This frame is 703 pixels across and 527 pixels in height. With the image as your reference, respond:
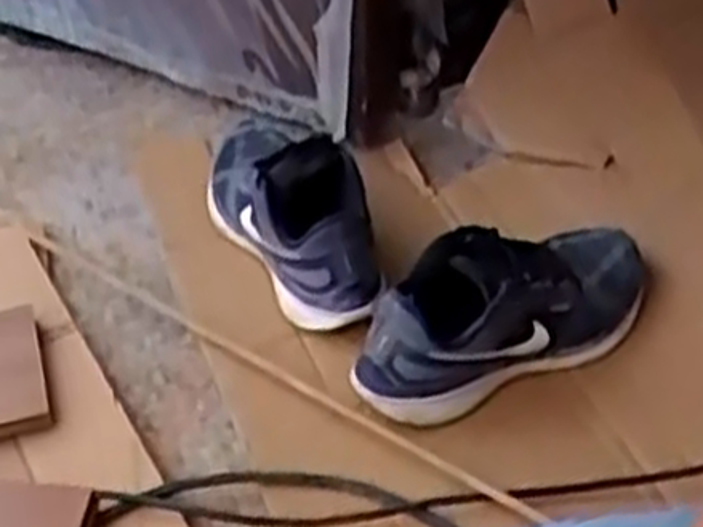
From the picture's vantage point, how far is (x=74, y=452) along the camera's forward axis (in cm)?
87.9

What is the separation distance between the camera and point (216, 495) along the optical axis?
860mm

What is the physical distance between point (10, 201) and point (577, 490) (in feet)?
1.953

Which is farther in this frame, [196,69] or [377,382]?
[196,69]

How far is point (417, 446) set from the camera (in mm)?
895

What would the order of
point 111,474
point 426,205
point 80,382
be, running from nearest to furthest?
1. point 111,474
2. point 80,382
3. point 426,205

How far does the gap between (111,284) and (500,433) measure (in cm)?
35.9

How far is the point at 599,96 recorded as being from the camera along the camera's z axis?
3.739ft

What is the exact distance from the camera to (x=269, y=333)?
0.981 metres

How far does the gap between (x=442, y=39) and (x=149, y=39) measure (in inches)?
11.66

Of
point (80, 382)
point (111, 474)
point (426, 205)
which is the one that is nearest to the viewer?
point (111, 474)

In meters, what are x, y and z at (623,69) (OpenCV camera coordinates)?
(0.261, -0.186, 1.140)

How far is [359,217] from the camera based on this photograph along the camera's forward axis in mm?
958

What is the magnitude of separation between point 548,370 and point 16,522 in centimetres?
41.8

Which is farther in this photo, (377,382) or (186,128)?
(186,128)

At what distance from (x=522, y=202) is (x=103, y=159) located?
1.341 ft

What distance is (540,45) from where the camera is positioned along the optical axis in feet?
3.638

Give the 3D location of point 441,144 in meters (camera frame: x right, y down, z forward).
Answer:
(0.087, -0.116, 1.156)

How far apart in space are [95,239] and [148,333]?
4.99 inches

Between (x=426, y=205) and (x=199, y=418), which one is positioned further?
(x=426, y=205)

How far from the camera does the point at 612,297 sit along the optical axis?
3.090 ft

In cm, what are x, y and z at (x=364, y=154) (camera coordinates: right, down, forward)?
(1.2, -10.6, 115.0)

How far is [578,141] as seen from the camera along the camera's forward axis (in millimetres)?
1135
